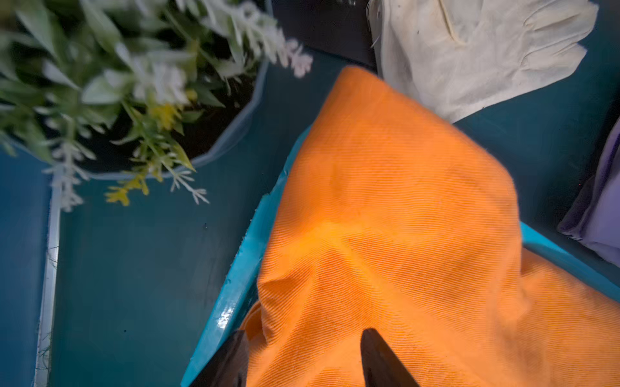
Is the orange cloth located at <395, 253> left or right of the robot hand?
right
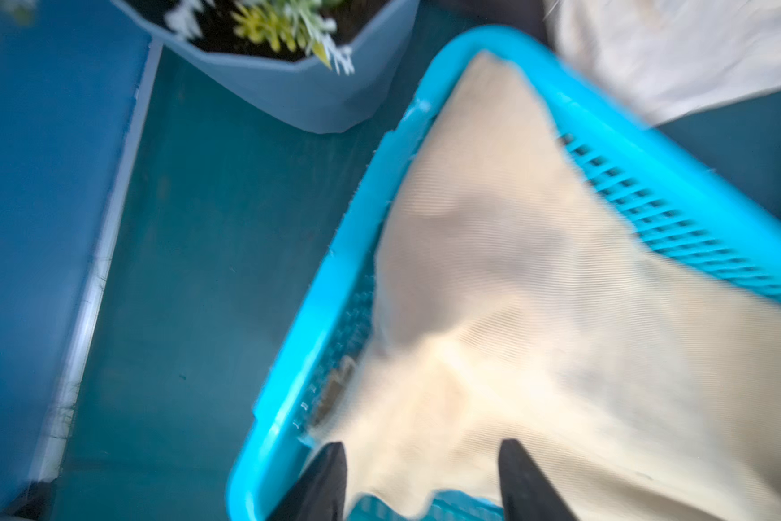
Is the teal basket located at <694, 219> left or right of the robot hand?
right
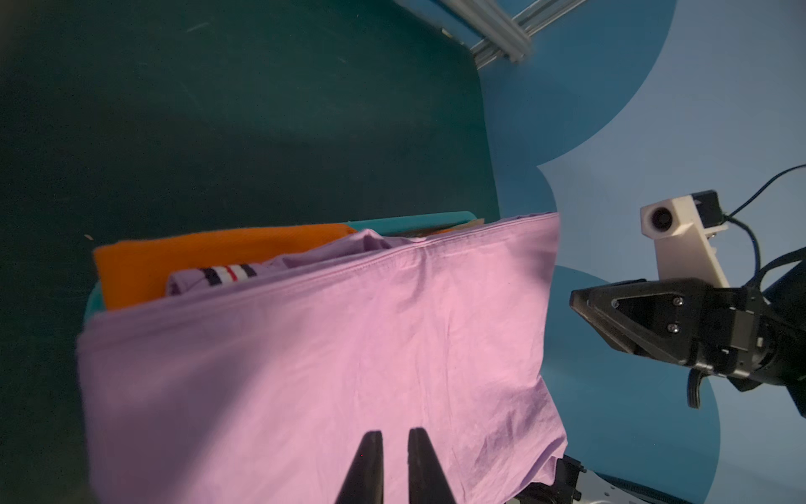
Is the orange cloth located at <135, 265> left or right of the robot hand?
left
